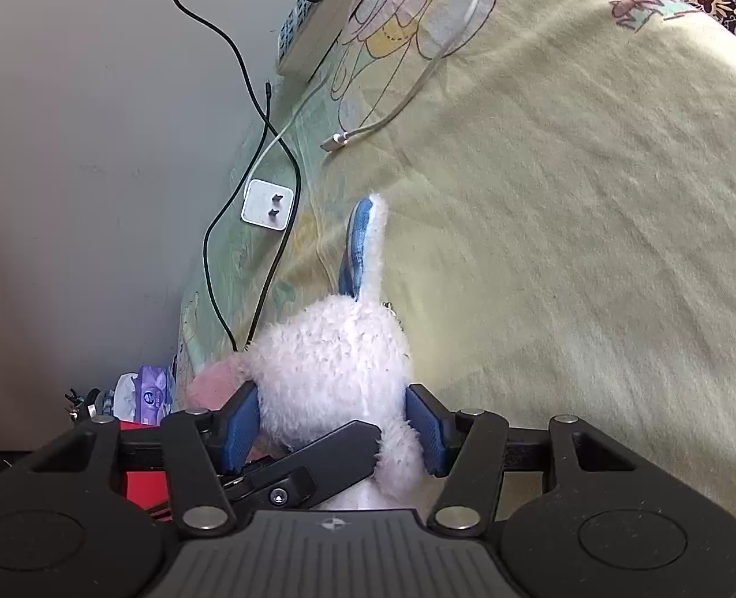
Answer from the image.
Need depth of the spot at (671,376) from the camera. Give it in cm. 9 centimetres.
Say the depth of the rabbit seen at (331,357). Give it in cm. 13 centimetres.
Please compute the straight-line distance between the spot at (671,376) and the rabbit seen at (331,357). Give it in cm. 10 centimetres.
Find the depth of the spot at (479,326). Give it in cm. 15 centimetres.
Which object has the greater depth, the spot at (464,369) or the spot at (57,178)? The spot at (57,178).
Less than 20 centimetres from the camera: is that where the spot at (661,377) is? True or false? True.
